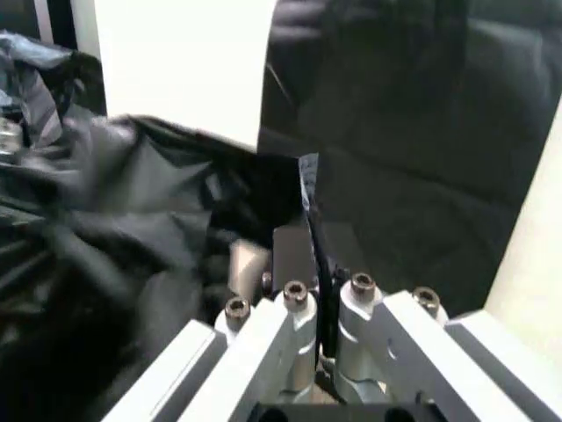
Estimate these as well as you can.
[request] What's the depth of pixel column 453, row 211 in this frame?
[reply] 30.3 centimeters
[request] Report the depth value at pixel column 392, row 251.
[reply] 34.5 centimeters
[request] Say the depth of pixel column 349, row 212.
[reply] 36.7 centimeters
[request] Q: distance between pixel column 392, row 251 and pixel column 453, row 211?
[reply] 7.4 centimeters
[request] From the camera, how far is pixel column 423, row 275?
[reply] 33.2 centimeters
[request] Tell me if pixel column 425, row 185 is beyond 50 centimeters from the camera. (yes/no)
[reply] no
